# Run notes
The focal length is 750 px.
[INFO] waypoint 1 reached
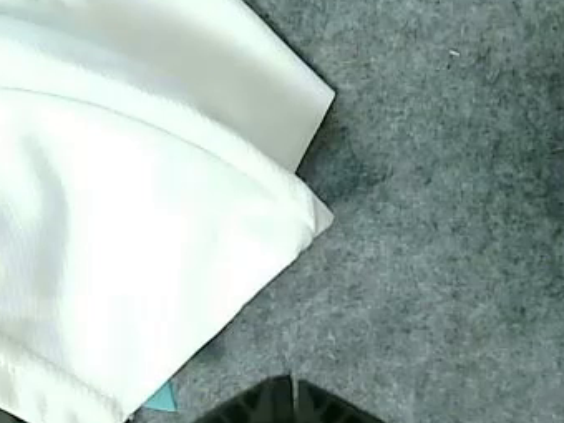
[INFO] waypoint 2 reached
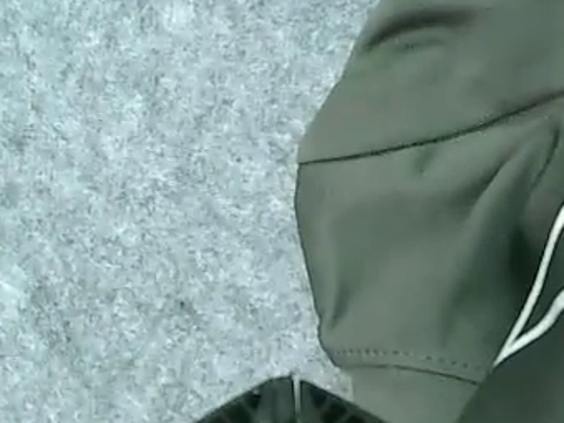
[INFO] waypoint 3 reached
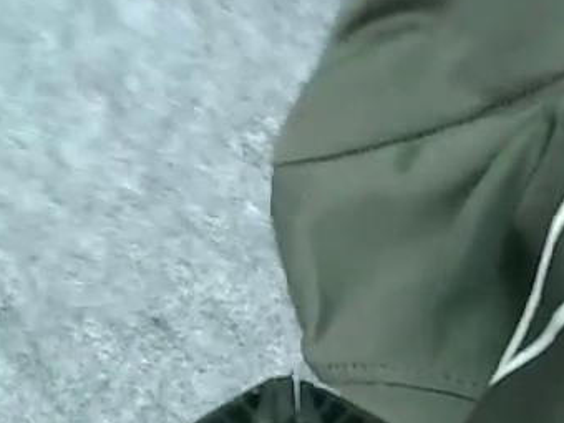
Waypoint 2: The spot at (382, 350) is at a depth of 0.181 meters.
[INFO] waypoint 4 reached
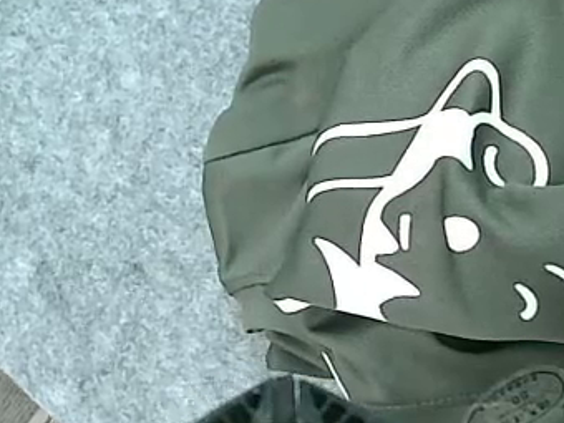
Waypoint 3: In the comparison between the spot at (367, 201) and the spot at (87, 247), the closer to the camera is the spot at (367, 201).
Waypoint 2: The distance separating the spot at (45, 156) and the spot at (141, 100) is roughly 0.034 meters.
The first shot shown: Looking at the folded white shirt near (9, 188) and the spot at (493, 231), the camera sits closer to the folded white shirt near (9, 188).
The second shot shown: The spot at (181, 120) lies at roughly 0.213 meters from the camera.
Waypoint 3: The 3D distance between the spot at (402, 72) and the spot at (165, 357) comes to 0.098 meters.
